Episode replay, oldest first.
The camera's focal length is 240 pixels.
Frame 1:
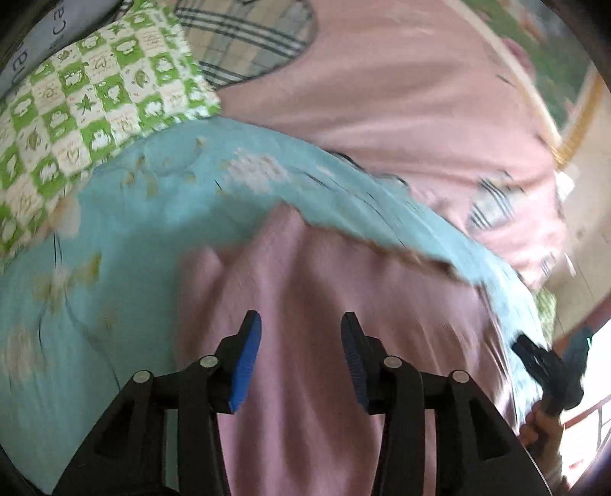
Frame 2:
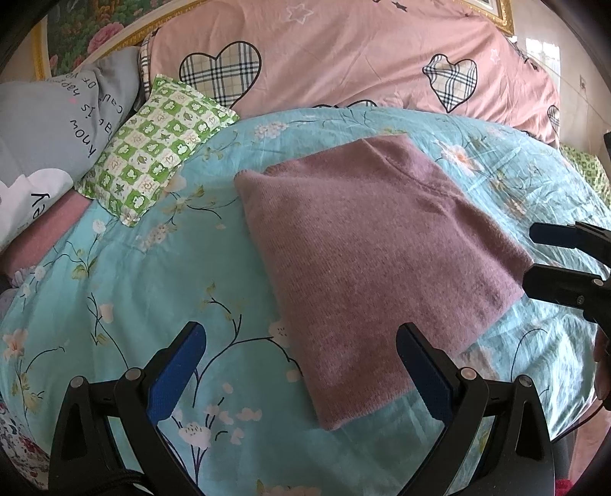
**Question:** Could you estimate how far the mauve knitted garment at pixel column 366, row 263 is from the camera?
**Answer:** 6.4 in from the camera.

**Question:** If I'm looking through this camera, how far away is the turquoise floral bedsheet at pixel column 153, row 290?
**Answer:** Looks like 9.1 in.

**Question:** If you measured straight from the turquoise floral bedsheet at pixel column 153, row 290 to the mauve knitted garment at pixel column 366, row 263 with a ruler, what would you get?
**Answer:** Straight line: 9.0 in.

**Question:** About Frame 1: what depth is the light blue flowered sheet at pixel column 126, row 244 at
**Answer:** Its depth is about 6.3 in.

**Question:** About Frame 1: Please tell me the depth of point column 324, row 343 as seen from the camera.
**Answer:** Roughly 6.9 in.

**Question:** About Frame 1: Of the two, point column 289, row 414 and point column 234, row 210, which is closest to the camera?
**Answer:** Going with point column 289, row 414.

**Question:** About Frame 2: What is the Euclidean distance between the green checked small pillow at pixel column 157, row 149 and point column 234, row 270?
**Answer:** Just about 13.6 in.

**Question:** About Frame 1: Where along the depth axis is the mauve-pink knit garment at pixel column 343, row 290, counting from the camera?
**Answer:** The mauve-pink knit garment at pixel column 343, row 290 sits about 8.1 in away.

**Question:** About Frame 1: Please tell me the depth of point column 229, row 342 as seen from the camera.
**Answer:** 3.5 in or so.

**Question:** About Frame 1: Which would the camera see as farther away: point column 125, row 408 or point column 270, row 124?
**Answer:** It would be point column 270, row 124.

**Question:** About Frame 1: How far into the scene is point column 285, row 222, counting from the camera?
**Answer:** Estimated at 8.2 in.

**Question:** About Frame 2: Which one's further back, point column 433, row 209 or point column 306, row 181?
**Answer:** I'd go with point column 306, row 181.

